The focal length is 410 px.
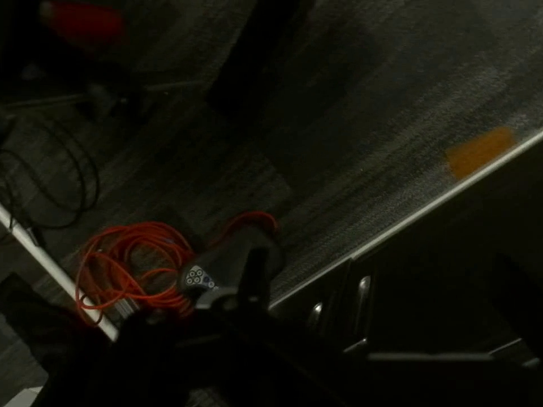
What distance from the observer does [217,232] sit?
1.103 metres

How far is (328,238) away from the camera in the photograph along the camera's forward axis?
3.289 ft

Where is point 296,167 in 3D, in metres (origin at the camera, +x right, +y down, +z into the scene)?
(0.058, -0.085, 0.970)

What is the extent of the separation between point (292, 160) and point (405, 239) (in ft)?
1.139

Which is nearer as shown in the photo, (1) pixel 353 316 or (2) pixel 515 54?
(1) pixel 353 316

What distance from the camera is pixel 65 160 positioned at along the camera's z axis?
1173 mm

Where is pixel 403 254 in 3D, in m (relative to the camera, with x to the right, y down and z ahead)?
(0.228, 0.088, 0.703)

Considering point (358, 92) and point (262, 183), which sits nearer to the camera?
point (358, 92)

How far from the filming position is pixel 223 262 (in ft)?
3.515

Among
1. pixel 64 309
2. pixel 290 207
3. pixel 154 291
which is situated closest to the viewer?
pixel 290 207

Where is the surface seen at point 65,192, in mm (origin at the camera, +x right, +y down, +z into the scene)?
(-573, -31, 1212)

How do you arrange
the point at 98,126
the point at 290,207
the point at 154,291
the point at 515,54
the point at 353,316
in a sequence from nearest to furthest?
the point at 353,316 < the point at 515,54 < the point at 290,207 < the point at 98,126 < the point at 154,291

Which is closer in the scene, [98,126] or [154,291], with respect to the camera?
[98,126]

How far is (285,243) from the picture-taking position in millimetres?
1047

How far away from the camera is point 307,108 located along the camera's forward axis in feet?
2.998

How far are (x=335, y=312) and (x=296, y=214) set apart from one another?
15.28 inches

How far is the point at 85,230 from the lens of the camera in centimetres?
124.0

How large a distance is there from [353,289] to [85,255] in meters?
0.877

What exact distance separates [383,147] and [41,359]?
1.278 meters

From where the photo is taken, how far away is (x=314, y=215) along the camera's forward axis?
3.266ft

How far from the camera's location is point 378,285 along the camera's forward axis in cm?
69.1

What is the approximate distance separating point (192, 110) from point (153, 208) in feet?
0.999

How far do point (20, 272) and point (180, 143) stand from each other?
2.513ft
